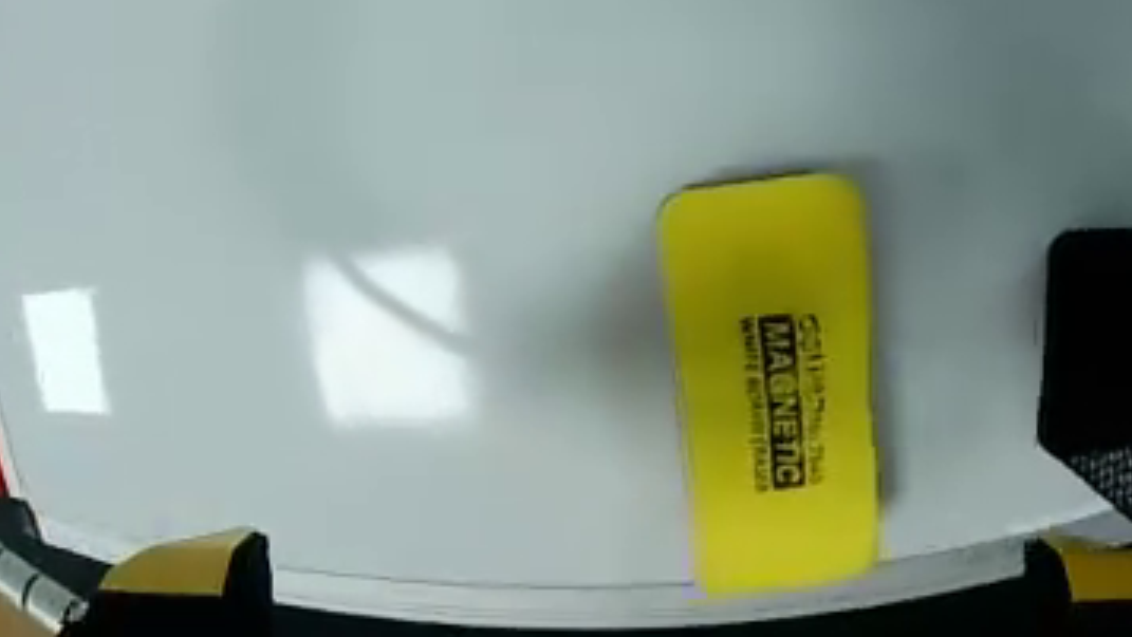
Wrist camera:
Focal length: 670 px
depth at the yellow eraser (millimetres): 156
the yellow eraser est. width (millimetres): 48
